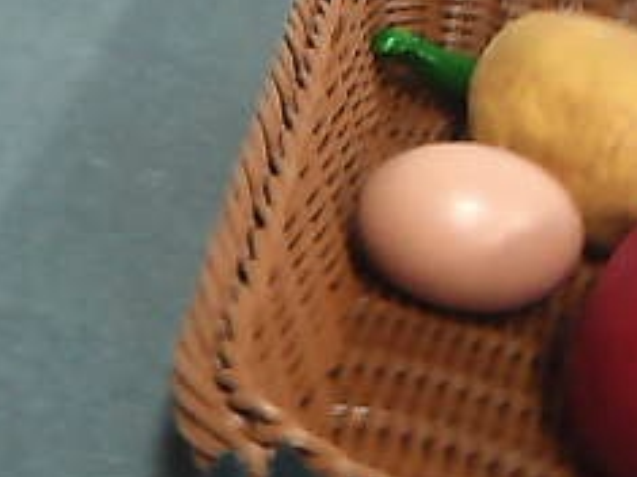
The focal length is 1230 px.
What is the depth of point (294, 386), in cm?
27.1
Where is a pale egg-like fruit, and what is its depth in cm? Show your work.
Location: (470, 229)
Edges: (358, 208), (580, 245)
Size in the image = √((580 − 358)² + (245 − 208)²) = 225 px
True size ≈ 5.8 cm
Distance from the camera = focal length × true size ÷ size in the image = 1230 × 5.8 ÷ 225 = 31.7 cm
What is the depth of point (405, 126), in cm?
40.0
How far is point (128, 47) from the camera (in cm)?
43.2
